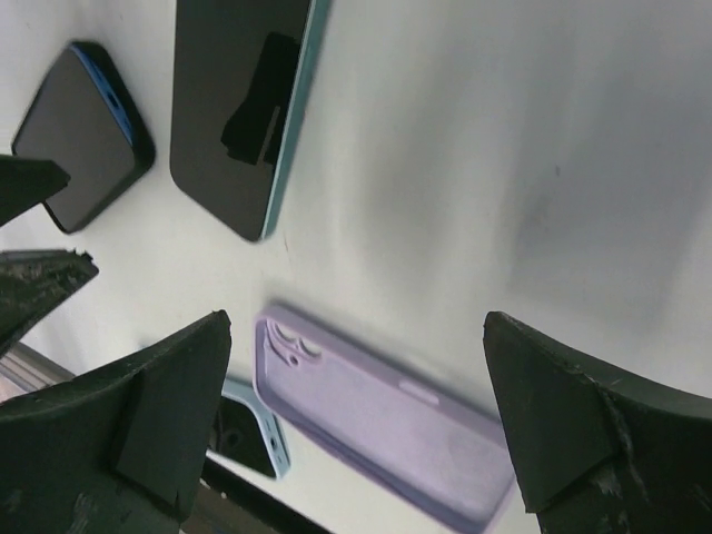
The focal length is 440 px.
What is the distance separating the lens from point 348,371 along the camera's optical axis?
23.0cm

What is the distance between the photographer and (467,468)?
0.688 ft

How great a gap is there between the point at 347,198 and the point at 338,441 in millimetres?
148

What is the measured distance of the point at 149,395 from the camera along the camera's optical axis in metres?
0.092

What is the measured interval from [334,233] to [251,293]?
3.07 inches

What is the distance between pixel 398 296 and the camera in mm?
194

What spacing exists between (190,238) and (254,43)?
0.130 meters

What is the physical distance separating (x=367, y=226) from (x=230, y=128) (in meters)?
0.077

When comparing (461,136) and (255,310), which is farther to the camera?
(255,310)

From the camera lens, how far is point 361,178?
182 millimetres

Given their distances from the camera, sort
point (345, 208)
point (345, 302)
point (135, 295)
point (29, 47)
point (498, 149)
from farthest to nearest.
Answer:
point (135, 295) → point (29, 47) → point (345, 302) → point (345, 208) → point (498, 149)

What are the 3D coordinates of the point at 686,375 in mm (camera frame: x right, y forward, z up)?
(111, 141, -39)

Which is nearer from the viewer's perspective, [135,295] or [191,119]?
[191,119]

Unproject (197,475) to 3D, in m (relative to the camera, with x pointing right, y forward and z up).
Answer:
(-0.043, 0.118, -0.060)

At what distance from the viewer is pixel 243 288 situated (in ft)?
0.834

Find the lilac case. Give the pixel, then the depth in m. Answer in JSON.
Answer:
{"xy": [373, 408], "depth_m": 0.230}

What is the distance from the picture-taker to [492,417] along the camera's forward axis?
191mm

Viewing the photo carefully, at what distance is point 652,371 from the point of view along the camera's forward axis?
0.146 metres
